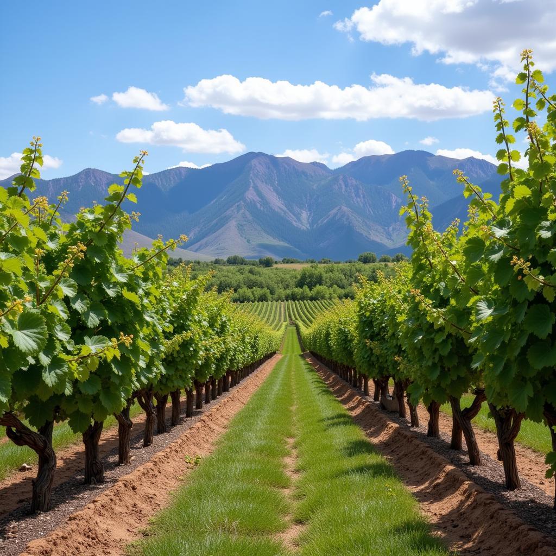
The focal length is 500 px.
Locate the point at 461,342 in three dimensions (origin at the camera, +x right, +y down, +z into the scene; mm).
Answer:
(3548, 1256, 9750)

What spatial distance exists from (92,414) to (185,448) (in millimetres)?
4337

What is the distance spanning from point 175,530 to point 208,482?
2185mm

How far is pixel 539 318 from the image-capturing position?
5.07 m

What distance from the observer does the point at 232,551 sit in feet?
18.6

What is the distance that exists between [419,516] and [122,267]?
5683 millimetres

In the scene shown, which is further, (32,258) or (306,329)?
(306,329)

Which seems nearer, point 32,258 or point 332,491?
point 32,258

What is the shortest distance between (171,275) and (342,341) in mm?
16670

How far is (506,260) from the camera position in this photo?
559cm

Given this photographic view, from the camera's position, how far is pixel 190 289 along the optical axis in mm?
14797

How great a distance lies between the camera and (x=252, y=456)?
1098cm

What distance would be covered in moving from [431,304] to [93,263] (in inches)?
254

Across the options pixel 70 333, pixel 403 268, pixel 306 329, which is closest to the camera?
pixel 70 333

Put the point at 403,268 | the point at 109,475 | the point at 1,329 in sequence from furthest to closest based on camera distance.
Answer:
1. the point at 403,268
2. the point at 109,475
3. the point at 1,329

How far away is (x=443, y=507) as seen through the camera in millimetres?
7500

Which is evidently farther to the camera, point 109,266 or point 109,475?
point 109,475

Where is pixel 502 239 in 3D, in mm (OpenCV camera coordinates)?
(2524, -436, 5660)

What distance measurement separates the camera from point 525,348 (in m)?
5.51

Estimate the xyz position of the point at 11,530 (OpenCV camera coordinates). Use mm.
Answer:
(-3408, 3221, 6430)

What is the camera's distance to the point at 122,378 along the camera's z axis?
25.2 feet

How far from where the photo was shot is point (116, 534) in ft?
21.5

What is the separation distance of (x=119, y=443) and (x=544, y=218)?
8941 mm
